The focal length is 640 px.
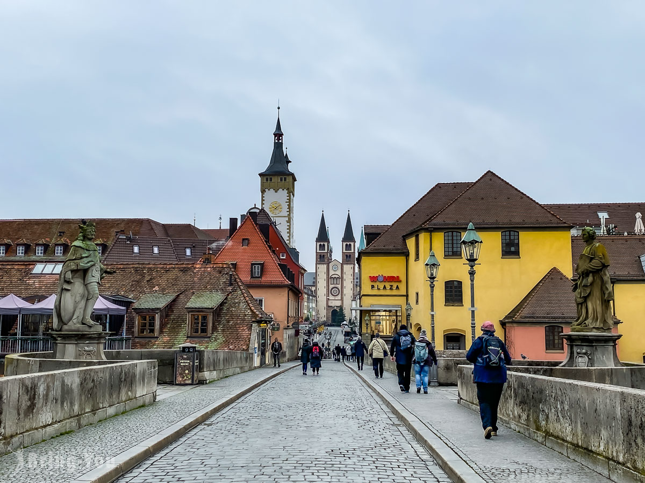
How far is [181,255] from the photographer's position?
244 ft

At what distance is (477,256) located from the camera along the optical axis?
21.0 metres

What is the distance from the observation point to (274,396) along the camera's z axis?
54.3ft

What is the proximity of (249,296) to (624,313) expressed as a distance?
22790mm

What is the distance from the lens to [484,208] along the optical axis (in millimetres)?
40719

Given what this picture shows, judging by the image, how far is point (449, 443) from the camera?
27.9ft

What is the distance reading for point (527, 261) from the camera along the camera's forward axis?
130ft

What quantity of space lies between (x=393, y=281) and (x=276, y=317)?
11281 mm

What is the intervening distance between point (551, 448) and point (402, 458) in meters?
1.86

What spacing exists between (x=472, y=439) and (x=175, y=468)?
4020 millimetres

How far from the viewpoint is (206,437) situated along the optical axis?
9555 mm

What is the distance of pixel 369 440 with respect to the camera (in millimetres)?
9367

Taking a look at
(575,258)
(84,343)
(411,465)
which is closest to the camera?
(411,465)

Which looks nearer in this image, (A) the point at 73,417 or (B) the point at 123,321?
(A) the point at 73,417

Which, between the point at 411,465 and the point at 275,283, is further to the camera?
the point at 275,283

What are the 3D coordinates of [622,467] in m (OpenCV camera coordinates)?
(2.82, 2.14, 6.07)

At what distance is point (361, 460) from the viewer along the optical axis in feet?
25.5

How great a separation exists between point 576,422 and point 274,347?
95.8ft

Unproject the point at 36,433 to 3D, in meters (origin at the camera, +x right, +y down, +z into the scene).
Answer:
(-3.47, 2.34, 7.82)

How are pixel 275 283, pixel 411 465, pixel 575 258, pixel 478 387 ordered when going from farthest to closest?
pixel 275 283, pixel 575 258, pixel 478 387, pixel 411 465

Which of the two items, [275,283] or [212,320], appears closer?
[212,320]

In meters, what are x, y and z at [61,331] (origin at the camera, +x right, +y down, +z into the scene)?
(-5.29, 1.82, 13.05)

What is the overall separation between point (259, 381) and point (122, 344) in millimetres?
10057
